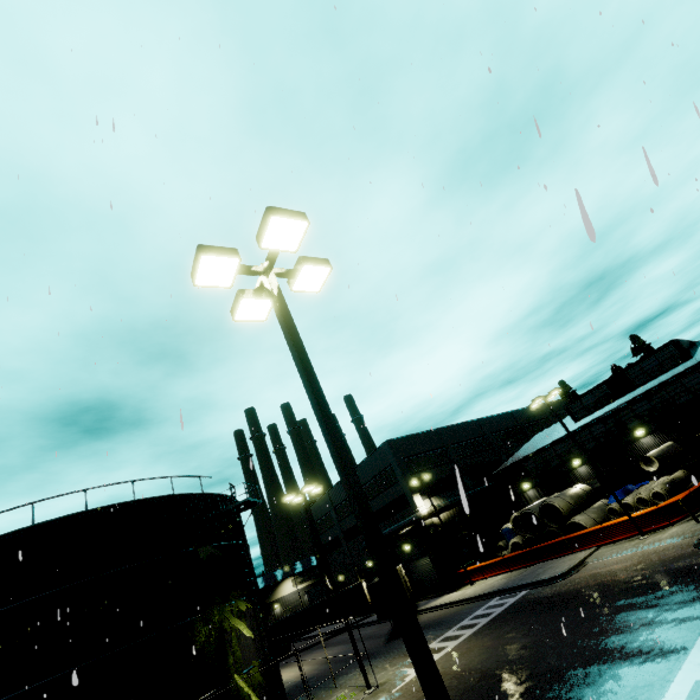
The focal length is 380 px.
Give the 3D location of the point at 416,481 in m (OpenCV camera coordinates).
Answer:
(6.65, 13.35, 38.08)

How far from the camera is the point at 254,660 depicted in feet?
63.7

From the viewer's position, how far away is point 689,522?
21.8 metres

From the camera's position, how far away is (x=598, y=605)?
1608cm

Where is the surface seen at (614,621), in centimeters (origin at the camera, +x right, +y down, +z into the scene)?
(979, 1010, 1398)

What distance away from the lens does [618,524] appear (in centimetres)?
2446

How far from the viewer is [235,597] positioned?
67.1ft

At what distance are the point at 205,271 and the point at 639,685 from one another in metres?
14.4

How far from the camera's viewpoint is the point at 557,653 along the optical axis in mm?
13478

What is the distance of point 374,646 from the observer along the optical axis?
90.4 ft

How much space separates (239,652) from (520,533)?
25.3m

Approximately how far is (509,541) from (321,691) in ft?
73.5

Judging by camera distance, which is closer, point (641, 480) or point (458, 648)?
point (458, 648)

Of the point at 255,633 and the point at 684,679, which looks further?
the point at 255,633

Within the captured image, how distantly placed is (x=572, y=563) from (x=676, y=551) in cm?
700

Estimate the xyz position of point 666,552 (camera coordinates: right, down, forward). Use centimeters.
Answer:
(1579, 1016, 1897)

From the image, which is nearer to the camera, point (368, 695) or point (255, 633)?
point (368, 695)

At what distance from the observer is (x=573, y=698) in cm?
1037

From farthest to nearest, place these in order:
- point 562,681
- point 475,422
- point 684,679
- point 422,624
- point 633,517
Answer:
point 475,422 > point 422,624 > point 633,517 > point 562,681 > point 684,679

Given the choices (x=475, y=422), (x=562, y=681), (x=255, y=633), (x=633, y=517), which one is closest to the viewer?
(x=562, y=681)

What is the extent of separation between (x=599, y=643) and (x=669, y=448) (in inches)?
831

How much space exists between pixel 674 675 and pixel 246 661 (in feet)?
59.7

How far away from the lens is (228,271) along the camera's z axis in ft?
20.7
